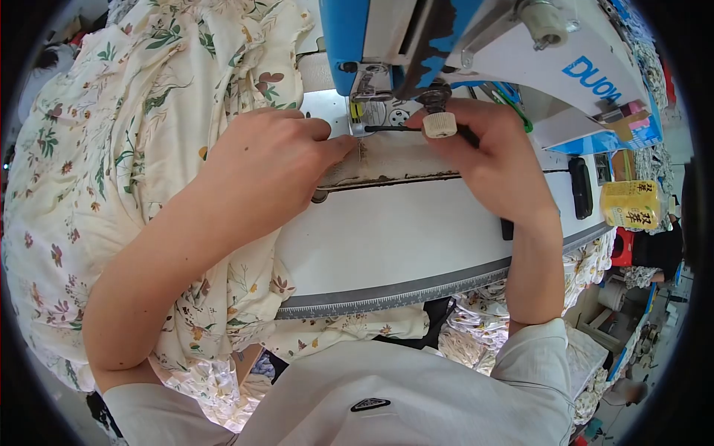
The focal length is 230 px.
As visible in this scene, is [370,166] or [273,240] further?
[370,166]

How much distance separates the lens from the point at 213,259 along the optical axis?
5.61 inches

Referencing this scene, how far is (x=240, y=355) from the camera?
61.7 centimetres

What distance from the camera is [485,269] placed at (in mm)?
248

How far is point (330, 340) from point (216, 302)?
9.61 inches

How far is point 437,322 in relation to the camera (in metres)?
0.426

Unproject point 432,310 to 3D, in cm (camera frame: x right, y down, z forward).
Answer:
(16.4, 18.9, 40.8)

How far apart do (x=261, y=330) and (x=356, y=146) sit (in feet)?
0.783

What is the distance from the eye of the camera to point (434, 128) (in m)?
0.117

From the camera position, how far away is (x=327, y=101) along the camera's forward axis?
0.235m

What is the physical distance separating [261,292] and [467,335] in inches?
40.35

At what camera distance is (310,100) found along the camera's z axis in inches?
9.20

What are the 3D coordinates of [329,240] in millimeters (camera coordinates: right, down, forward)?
(-22, 26, 243)

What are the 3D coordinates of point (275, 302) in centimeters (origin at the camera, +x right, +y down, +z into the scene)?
(-7.9, 9.2, 22.2)

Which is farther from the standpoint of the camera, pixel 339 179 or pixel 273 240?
pixel 339 179

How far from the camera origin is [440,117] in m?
0.113

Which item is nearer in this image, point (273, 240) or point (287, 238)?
point (273, 240)

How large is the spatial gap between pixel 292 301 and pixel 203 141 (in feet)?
0.638

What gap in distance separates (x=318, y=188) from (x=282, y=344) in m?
0.302

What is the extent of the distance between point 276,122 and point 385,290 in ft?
0.665

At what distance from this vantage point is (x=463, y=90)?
0.783ft
